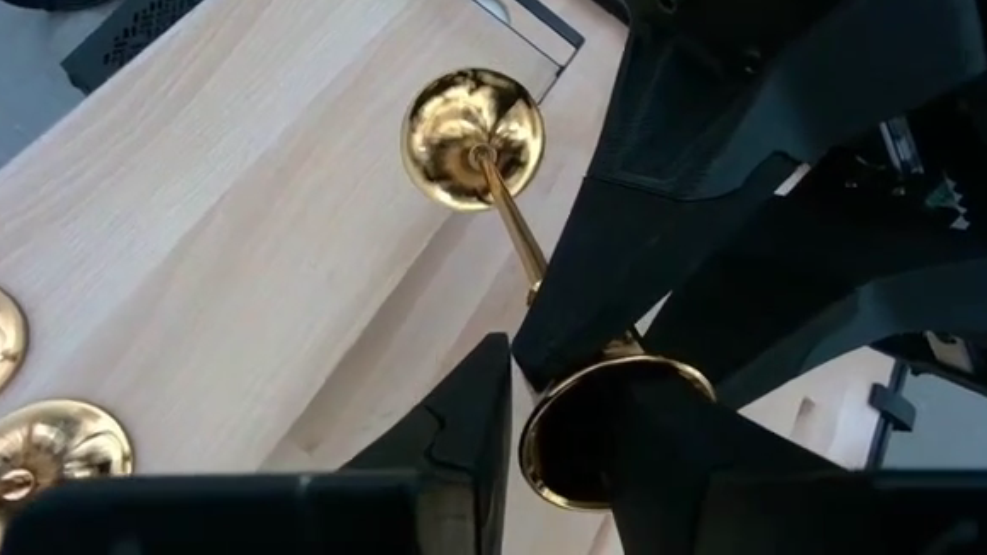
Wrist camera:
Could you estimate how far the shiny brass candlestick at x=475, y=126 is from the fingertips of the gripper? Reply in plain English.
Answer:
The shiny brass candlestick at x=475, y=126 sits 79 millimetres from the gripper's fingertips.
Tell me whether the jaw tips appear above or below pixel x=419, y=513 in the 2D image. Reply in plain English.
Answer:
The jaw tips appear above pixel x=419, y=513 in the 2D image.
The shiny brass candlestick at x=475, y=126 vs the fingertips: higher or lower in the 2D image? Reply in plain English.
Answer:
In the 2D image, the shiny brass candlestick at x=475, y=126 appears higher than the fingertips.
